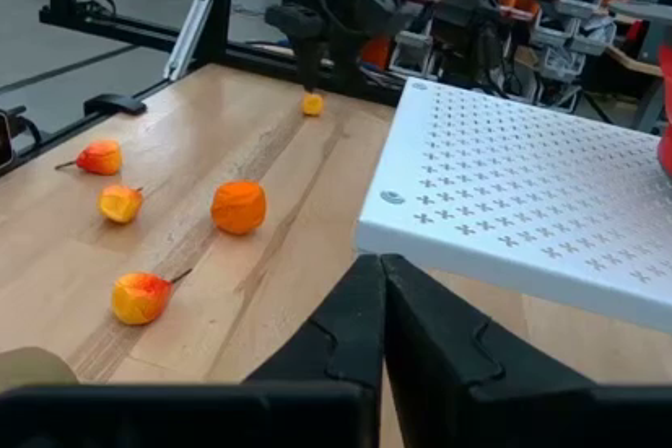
What is the lateral distance, with direction, from the gripper tips to the small orange fruit at pixel (238, 204)? Tell me briefly. 3.0 inches to the left to line up with the small orange fruit at pixel (238, 204).
how far is the small orange fruit at pixel (238, 204) in front of gripper along the direction its pointing
Tell me briefly. 10.5 inches forward.
